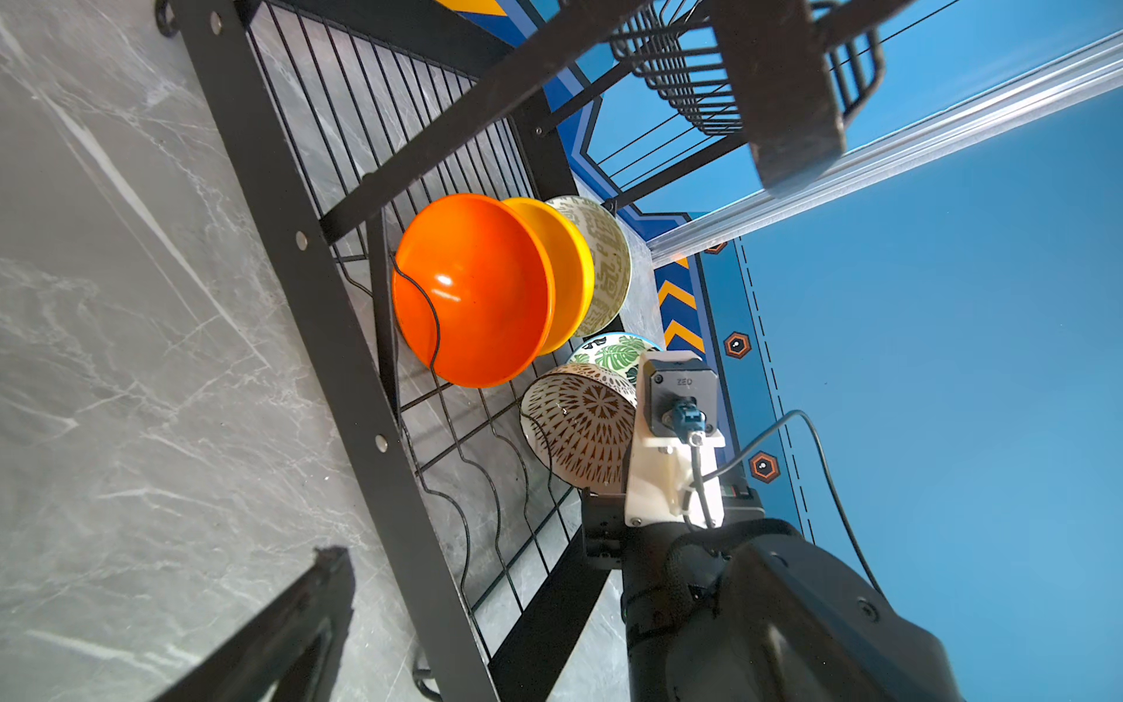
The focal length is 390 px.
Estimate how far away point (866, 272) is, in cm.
61.2
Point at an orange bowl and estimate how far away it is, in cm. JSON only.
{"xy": [469, 252], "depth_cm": 26.0}
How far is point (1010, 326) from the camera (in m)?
0.51
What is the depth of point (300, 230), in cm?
17.9
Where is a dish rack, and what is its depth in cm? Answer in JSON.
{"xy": [376, 108], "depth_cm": 30.0}
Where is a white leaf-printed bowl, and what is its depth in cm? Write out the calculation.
Pixel: (579, 403)
Opposite edges: (564, 479), (587, 363)
Size in the image = √((587 - 564)² + (479 - 363)²) = 118 px
True size ≈ 10.4 cm
Depth = focal length · true size / size in the image = 390 · 10.4 / 118 = 34.4 cm
